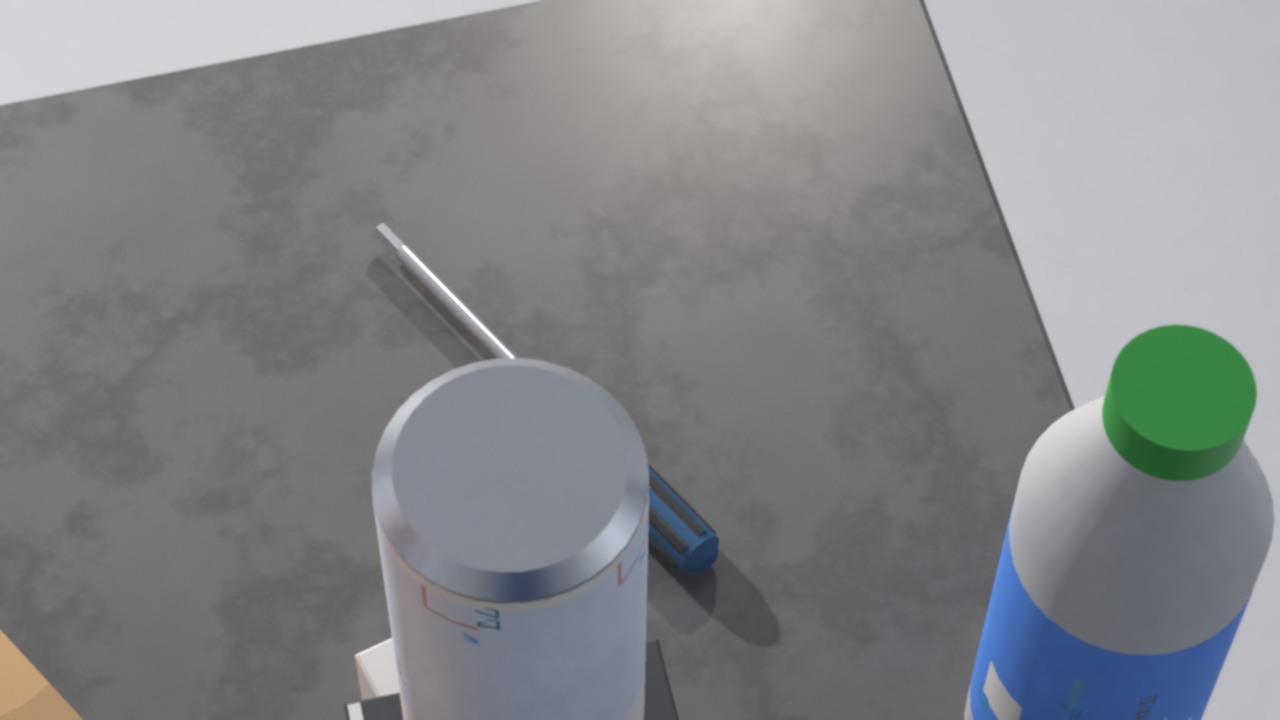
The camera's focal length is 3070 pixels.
### the spot at [952, 591] vs the bottle located at [1130, 544], which is further away
Return JSON.
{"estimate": "spot at [952, 591]"}

### What is the distance between the camera and the can located at [515, 546]? [inches] Return JSON.
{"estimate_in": 22.6}

### What's the distance from my viewpoint to the spot at [545, 468]? [inches] Return JSON.
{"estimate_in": 23.0}

### Tell me the distance from the viewpoint to the spot at [366, 535]. [inches] Return JSON.
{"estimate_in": 31.6}

### Which one is closer up, the spot at [1043, 27] or the spot at [627, 706]? Return JSON.
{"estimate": "spot at [627, 706]"}

### between the spot at [558, 663] and the spot at [860, 650] which is further from camera
Return JSON.
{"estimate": "spot at [860, 650]"}

